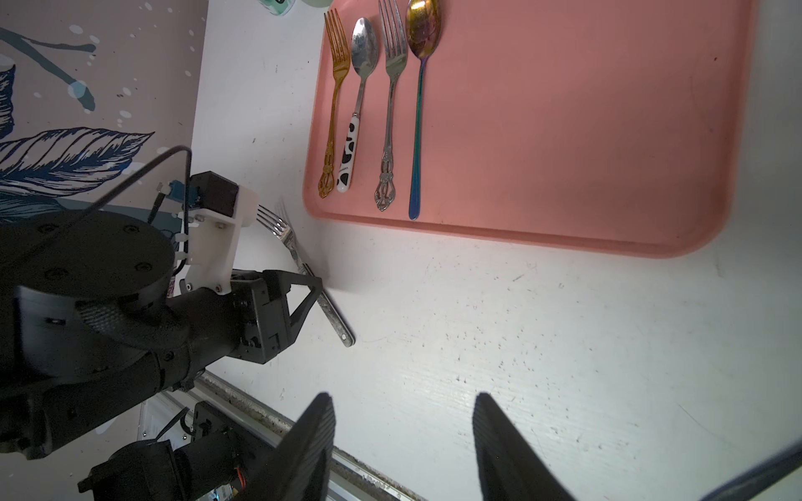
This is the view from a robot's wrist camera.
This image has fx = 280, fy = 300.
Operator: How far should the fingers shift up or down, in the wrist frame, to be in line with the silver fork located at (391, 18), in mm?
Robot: Should be 163 mm up.
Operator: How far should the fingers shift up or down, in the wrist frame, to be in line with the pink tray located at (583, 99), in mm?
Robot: Should be 86 mm up.
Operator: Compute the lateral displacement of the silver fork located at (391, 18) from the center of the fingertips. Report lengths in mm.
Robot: Something like 15 mm left.
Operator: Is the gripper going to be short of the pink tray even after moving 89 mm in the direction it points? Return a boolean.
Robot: true
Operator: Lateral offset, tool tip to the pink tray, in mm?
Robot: 143 mm right to line up with the pink tray.
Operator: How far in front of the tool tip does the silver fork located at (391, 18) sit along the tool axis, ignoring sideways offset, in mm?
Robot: About 333 mm.
